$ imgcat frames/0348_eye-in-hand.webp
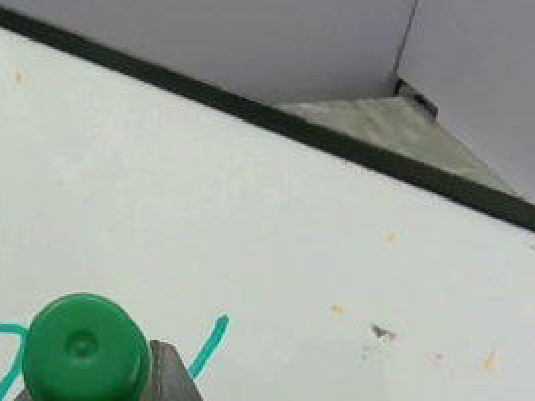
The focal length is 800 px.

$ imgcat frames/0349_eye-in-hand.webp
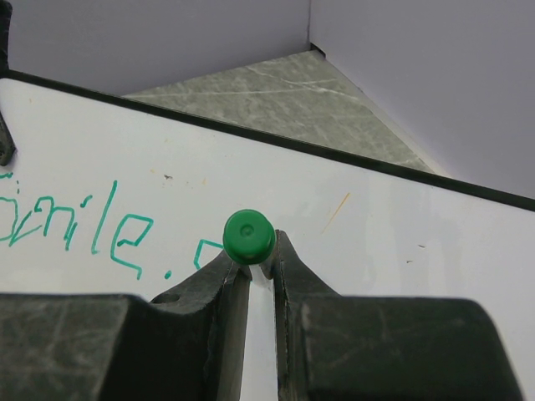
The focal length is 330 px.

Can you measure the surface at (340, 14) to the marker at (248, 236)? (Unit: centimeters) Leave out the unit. 59.9
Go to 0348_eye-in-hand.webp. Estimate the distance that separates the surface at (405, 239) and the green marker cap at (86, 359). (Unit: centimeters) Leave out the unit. 11.2
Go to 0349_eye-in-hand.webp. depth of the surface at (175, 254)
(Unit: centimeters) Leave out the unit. 19.3
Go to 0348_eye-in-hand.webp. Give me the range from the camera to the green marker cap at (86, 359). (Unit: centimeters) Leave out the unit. 9.1
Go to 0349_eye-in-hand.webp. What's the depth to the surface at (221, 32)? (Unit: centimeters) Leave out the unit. 61.5
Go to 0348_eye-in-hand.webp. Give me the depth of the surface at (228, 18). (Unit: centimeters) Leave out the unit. 67.3
